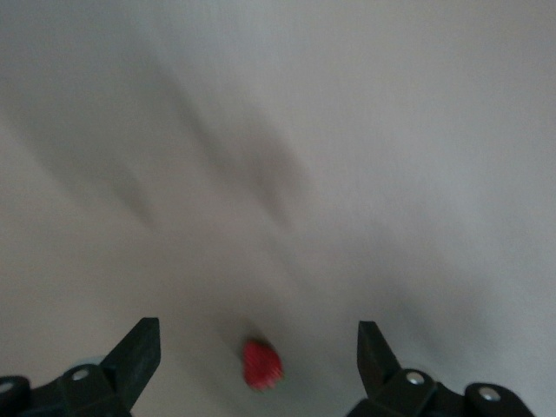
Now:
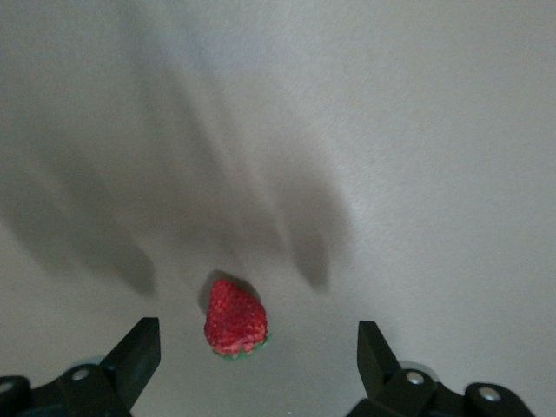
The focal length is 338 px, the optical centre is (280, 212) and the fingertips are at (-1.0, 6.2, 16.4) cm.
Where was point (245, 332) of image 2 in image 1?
[269, 376]
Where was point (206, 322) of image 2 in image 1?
[243, 370]
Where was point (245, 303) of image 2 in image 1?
[267, 357]
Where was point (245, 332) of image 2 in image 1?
[269, 376]
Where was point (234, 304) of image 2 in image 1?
[259, 358]
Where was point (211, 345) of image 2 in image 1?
[248, 386]
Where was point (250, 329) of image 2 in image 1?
[272, 373]
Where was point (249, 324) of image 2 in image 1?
[271, 370]
